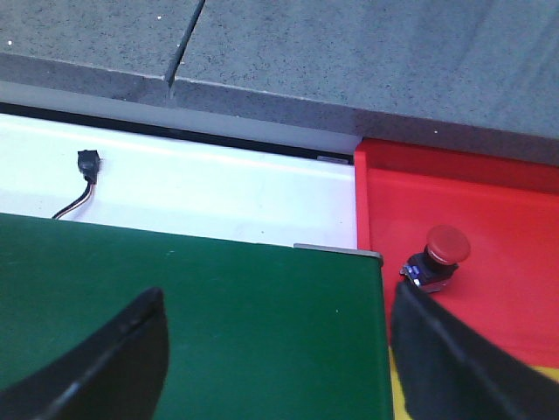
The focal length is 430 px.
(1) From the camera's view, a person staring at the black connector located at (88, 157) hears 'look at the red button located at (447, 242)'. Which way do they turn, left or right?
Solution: Right
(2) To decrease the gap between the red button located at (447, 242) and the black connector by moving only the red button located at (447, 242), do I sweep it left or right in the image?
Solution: Left
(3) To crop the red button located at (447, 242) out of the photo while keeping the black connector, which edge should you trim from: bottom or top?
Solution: Bottom
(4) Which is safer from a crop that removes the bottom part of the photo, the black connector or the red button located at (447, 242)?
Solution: The black connector
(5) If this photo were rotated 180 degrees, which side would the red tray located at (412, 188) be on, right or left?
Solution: Left
